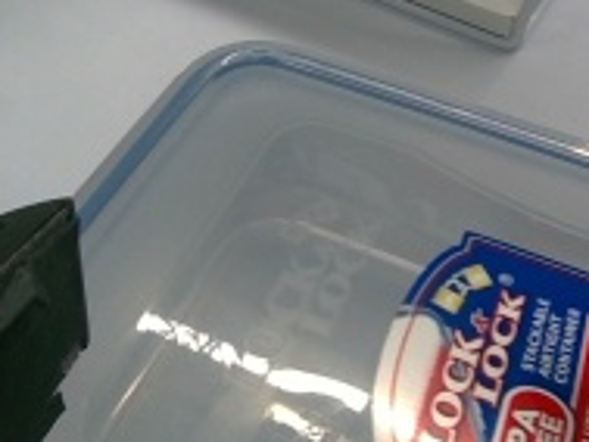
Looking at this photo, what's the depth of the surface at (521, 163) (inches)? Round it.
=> 9 inches
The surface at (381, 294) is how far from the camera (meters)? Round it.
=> 0.20 meters
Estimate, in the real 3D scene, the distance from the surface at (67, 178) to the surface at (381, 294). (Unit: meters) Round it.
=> 0.11 meters
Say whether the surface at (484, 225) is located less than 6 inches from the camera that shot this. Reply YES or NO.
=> NO
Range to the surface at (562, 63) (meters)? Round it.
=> 0.26 meters
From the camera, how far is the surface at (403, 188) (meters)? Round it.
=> 0.23 meters
